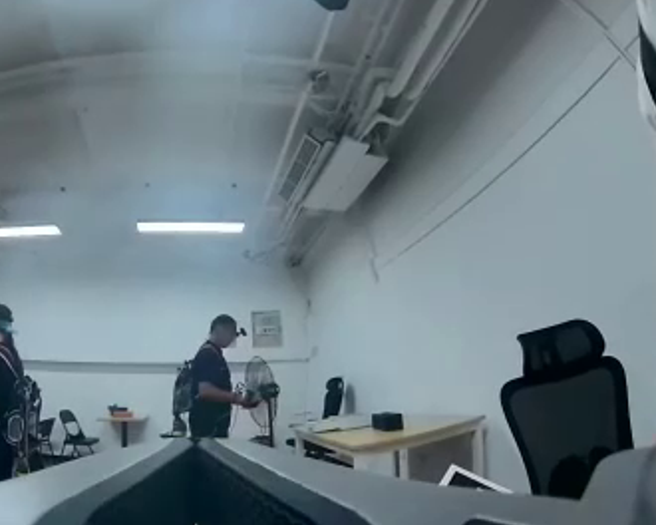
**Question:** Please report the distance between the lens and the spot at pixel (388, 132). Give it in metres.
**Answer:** About 2.89 m.

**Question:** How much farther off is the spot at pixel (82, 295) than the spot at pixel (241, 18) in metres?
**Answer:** About 1.40 m.

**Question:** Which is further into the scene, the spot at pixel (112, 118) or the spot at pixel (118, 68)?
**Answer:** The spot at pixel (112, 118).

